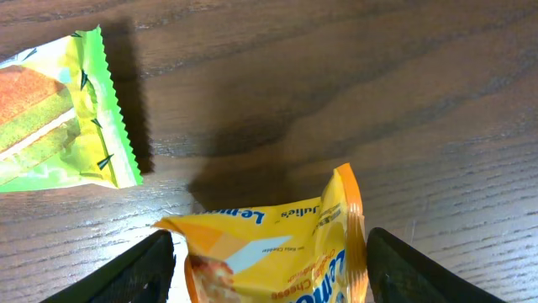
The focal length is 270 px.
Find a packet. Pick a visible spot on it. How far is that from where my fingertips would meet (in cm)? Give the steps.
Where the fingertips would meet: pixel (266, 250), depth ≈ 9.5 cm
Packet: pixel (279, 253), depth ≈ 8.2 cm
Forward = object depth − fingertip depth = 8.2 − 9.5 = -1.3 cm
Right of the fingertips ≈ 0.4 cm
Down from the fingertips ≈ -0.4 cm
Total distance = √(forward² + right² + down²) = √((-1.3)² + 0.4² + (-0.4)²) = 1.4 cm
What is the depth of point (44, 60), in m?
0.086
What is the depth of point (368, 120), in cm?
11.1
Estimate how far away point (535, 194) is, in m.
0.117
